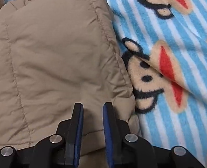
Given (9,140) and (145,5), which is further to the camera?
(145,5)

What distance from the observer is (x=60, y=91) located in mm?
131

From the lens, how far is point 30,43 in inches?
5.47

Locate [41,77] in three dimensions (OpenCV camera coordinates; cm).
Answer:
(-5.3, -0.5, 13.2)

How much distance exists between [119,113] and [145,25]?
94 mm

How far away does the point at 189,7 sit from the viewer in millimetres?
141

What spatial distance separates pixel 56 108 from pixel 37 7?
0.368 ft

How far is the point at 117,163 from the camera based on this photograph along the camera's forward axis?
0.216 ft

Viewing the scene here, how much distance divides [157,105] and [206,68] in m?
0.059

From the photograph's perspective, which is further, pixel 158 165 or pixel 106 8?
pixel 106 8

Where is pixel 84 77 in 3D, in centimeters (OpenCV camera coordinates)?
(-1.5, -0.5, 13.1)

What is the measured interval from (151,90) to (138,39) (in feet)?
0.180

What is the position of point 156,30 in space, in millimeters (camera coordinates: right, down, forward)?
(54, -53, 148)

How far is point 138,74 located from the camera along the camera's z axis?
158mm

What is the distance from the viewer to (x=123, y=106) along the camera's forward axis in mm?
128

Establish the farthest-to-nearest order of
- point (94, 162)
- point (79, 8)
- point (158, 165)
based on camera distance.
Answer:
point (79, 8), point (94, 162), point (158, 165)

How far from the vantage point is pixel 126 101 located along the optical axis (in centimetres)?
12.9

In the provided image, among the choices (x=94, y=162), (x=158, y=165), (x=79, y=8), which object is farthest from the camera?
(x=79, y=8)

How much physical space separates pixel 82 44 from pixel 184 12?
0.371ft

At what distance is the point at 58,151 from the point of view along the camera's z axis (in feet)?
0.234

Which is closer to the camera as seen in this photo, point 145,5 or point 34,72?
point 34,72

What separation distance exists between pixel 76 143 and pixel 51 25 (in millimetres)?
112

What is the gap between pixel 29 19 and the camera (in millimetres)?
146
